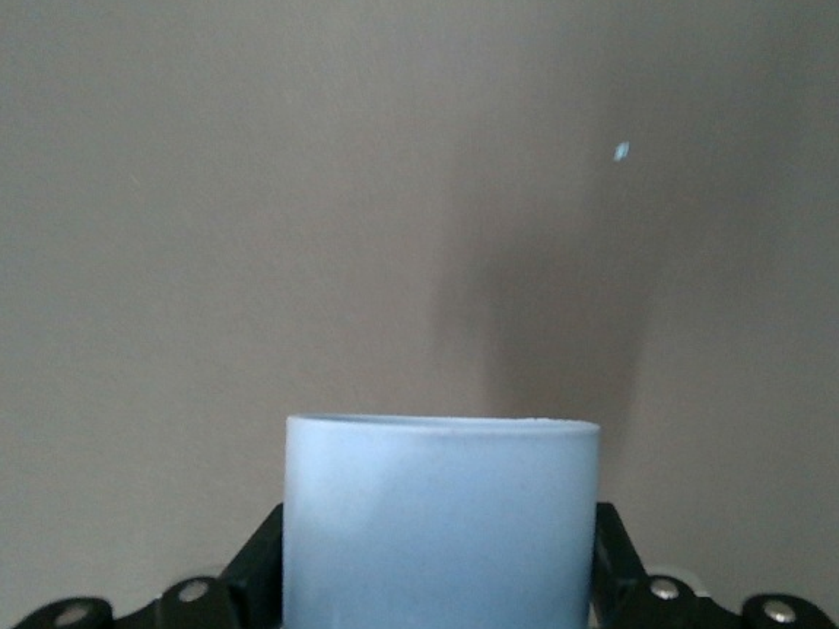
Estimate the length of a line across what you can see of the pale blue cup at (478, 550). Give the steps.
Physical span ≈ 6.9 cm
Endpoints: (285, 546), (591, 553)
Apparent span = √((591 - 285)² + (553 - 546)²) = 306 px
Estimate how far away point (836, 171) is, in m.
0.28
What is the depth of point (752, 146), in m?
0.28
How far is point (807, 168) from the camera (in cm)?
28.2
